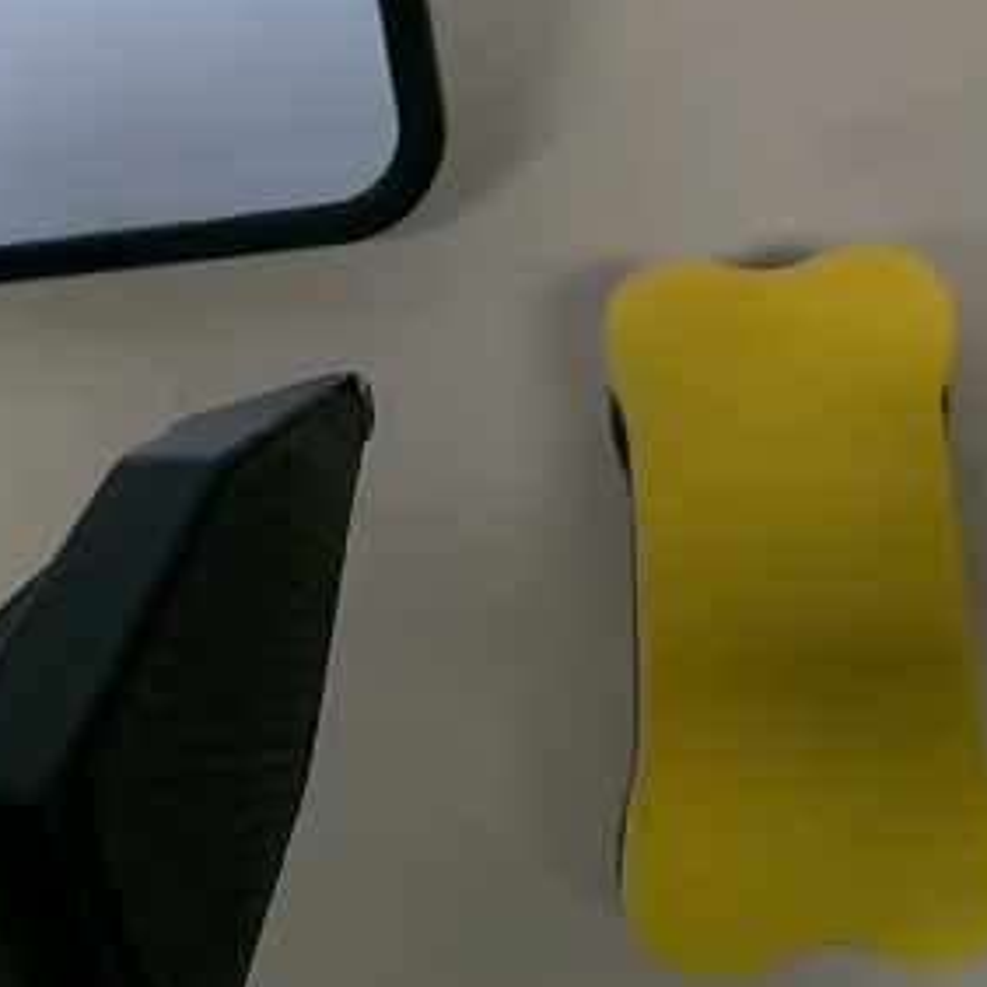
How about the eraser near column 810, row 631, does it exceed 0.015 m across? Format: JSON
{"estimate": true}
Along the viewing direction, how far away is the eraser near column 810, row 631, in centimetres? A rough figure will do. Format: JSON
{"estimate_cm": 13}
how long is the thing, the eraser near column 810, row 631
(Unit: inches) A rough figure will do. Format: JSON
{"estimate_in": 3}
